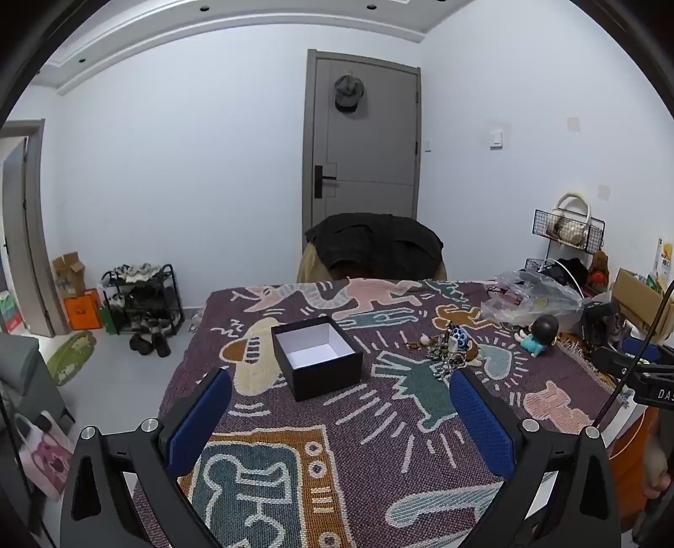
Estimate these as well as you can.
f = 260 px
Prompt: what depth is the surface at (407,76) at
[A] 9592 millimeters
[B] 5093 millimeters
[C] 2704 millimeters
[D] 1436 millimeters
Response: D

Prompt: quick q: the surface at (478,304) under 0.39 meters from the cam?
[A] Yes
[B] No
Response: B

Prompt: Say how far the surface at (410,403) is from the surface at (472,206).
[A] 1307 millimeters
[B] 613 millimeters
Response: A

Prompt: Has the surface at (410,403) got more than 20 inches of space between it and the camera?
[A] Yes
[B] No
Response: B

